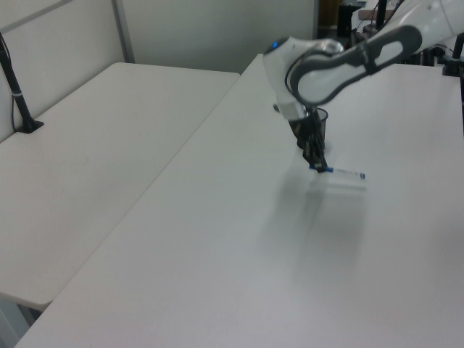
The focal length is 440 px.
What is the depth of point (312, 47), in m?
0.959
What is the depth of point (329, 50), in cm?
93.2
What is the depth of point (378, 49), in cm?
83.1
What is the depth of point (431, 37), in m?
0.824
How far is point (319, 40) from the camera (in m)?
0.971
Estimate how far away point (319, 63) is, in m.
0.875
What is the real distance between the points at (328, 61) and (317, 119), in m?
0.214
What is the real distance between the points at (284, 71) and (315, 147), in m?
0.217
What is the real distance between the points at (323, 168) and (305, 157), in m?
0.089
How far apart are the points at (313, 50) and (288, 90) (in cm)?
11.2
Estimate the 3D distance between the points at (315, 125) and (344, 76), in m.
0.207
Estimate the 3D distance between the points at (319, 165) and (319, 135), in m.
0.078
